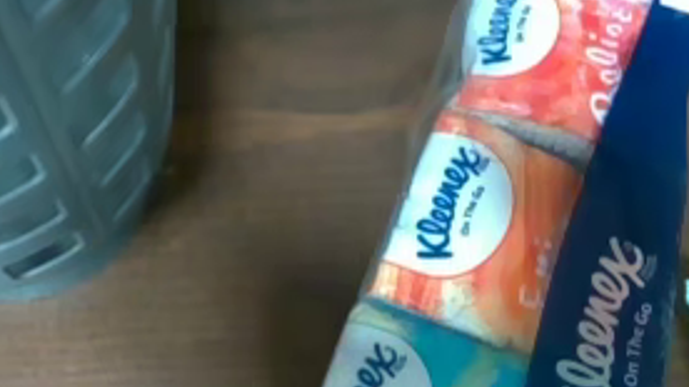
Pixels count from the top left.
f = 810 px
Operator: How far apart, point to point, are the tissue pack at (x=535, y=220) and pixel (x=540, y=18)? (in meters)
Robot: 0.06 meters
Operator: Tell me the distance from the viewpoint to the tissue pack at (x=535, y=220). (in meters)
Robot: 0.19 meters
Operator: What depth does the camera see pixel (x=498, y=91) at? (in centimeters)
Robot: 20 centimeters
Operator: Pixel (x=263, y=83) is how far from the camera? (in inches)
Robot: 11 inches
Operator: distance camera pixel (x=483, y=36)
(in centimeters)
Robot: 21 centimeters
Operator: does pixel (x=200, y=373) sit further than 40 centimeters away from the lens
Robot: no
